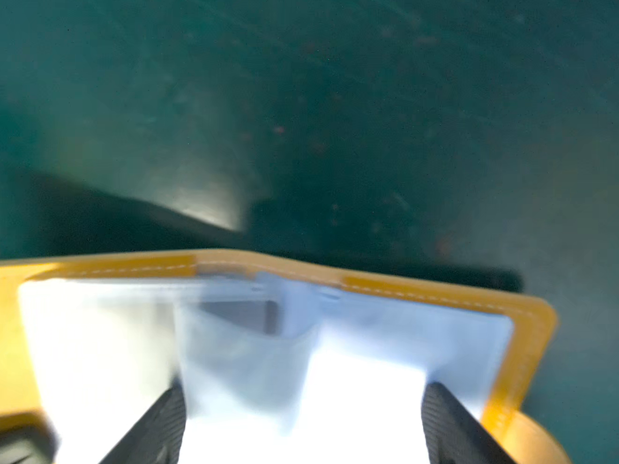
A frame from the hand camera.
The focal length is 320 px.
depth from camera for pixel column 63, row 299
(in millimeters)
83

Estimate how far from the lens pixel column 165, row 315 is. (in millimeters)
87

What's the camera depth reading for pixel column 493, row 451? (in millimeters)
72

